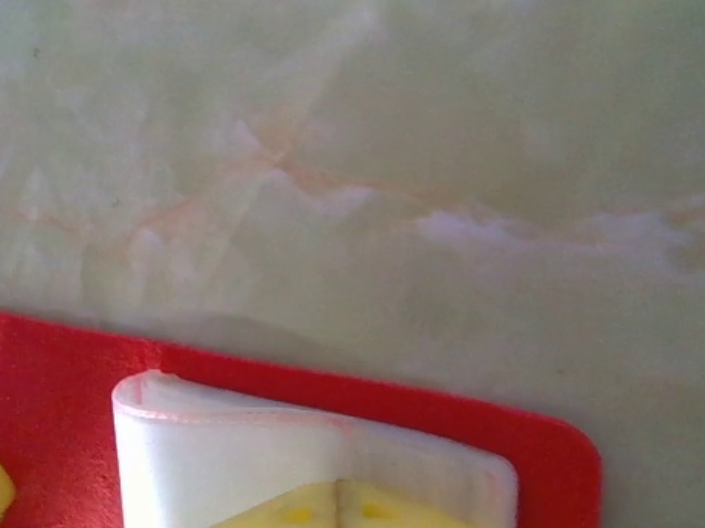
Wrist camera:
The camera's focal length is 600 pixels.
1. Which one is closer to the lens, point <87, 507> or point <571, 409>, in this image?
Point <571, 409>.
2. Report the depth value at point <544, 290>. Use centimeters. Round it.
About 9 centimeters.
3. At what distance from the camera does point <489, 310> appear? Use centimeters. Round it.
About 9 centimeters.
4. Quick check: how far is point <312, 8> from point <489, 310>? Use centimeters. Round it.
About 6 centimeters.
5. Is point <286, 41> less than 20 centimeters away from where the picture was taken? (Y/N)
Y.
